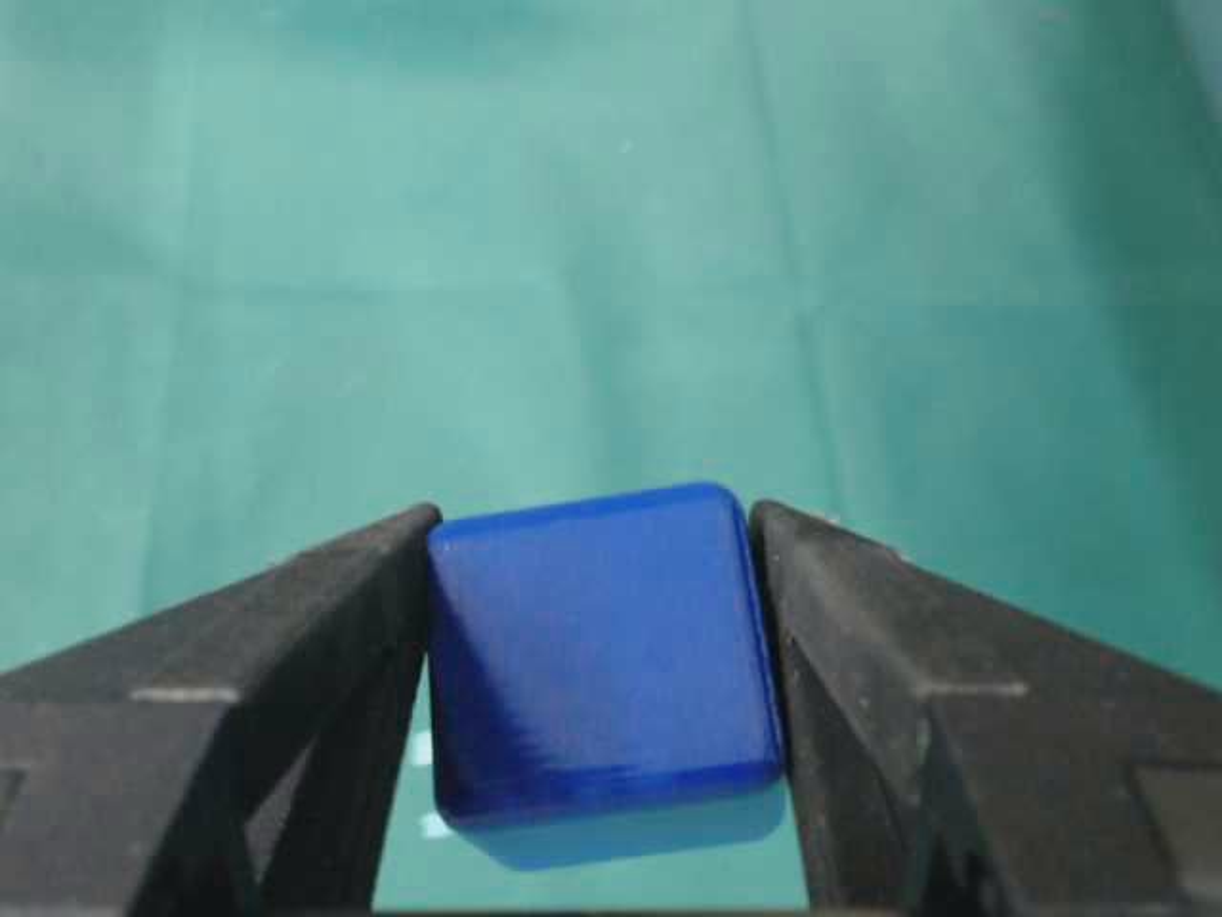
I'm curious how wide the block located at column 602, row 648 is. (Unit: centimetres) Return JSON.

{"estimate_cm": 4}

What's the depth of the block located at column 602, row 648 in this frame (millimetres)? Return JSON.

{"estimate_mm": 141}

